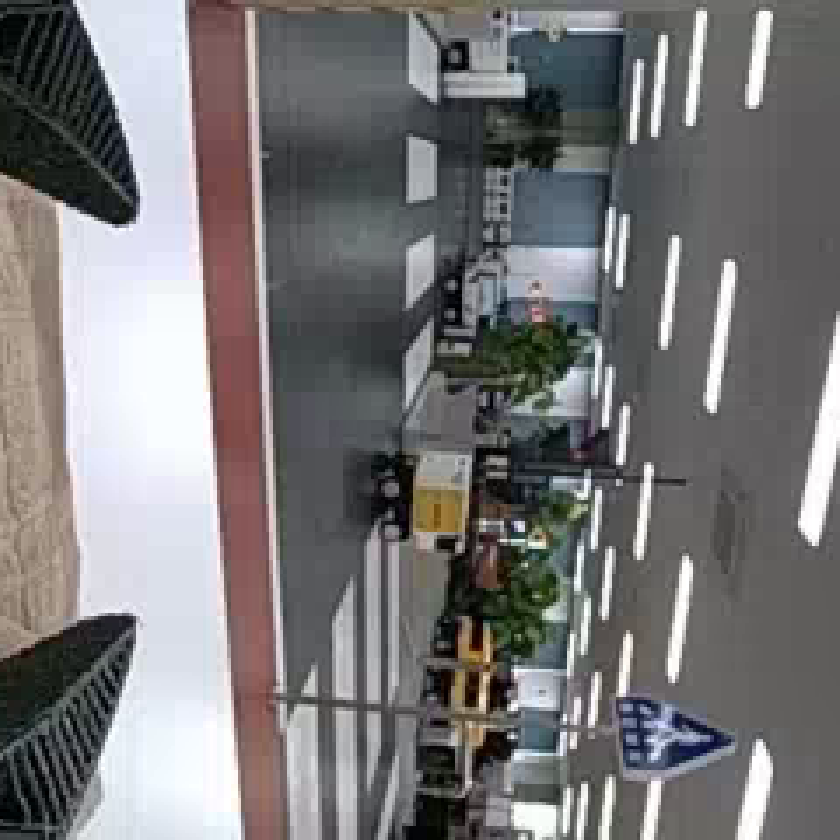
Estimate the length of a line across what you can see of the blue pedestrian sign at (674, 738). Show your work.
Physical span ≈ 48.2 cm
Endpoints: (621, 738), (733, 738)
Apparent span = 733 - 621 = 112 px
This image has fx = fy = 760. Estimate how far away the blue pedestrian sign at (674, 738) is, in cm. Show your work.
Distance = focal length × physical span / apparent span = 760 × 48.2 / 112 = 327.1 cm
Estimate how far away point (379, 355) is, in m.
5.607
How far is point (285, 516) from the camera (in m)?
3.570
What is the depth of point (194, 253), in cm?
50.5
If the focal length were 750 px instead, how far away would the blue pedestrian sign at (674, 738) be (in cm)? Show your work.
Distance = focal length × physical span / apparent span = 750 × 48.2 / 112 = 322.8 cm
